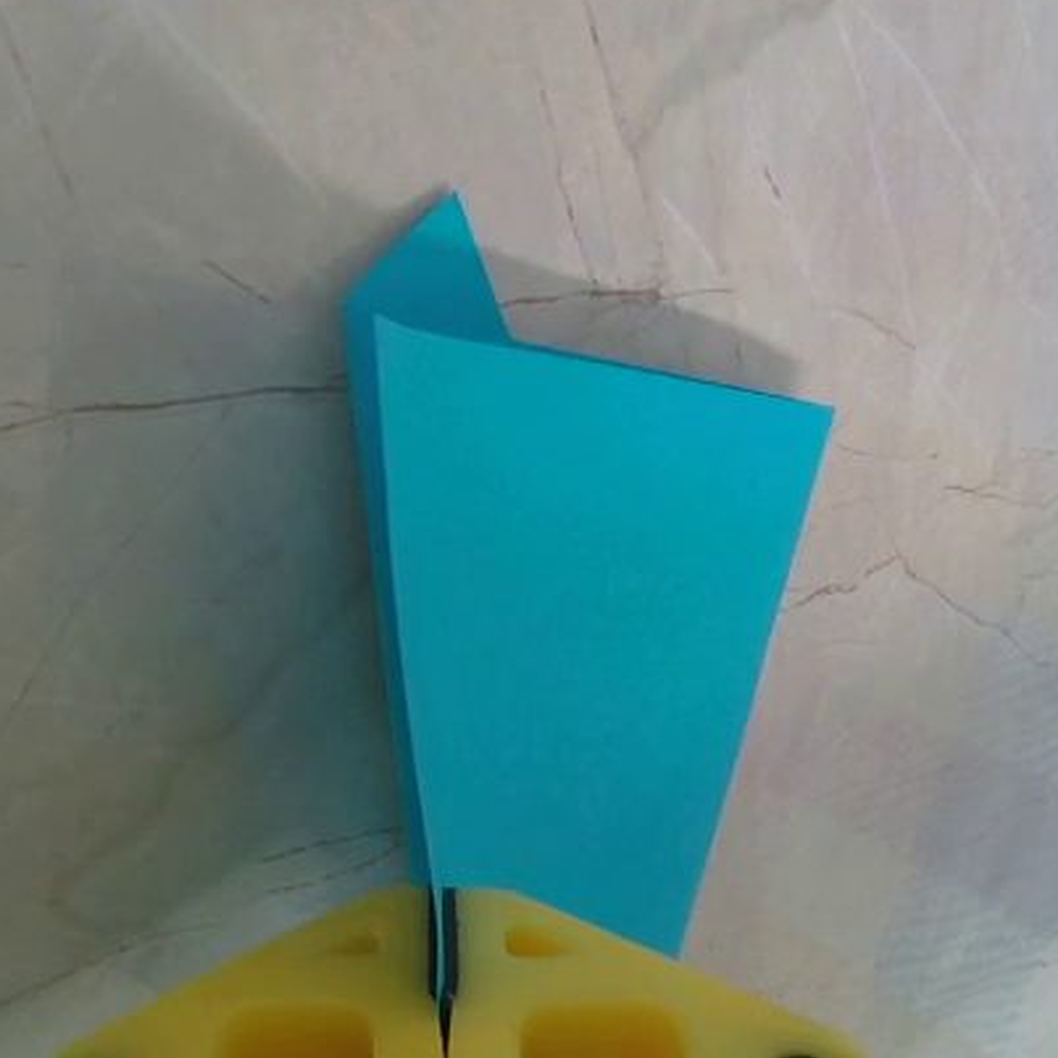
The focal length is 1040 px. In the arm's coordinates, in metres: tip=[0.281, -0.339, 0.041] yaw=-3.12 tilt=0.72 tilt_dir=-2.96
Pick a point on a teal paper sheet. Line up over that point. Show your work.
Teal paper sheet: at (590, 519)
Spot straight below the gripper: (307, 837)
Gap right in the picture: about 0.035 m
Gap up in the picture: about 0.028 m
Picture right, in the arm's axes = (cos(yaw), sin(yaw)) = (cos(-3.12), sin(-3.12)) = (-1.000, -0.022)
Picture up, in the arm's axes = (-sin(yaw), cos(yaw)) = (0.022, -1.000)
Move = gap right * picture right + gap up * picture up = 0.035 * (-1.000, -0.022) + 0.028 * (0.022, -1.000) = (-0.034, -0.029) m
Goal = tip + move = (0.281, -0.339) + (-0.034, -0.029) = (0.247, -0.368) m
Length of the move = sqrt((-0.034)^2 + (-0.029)^2) = 0.045 m
Lined up before the move (within 0.02 m)? 0.045 >= 0.02, so no
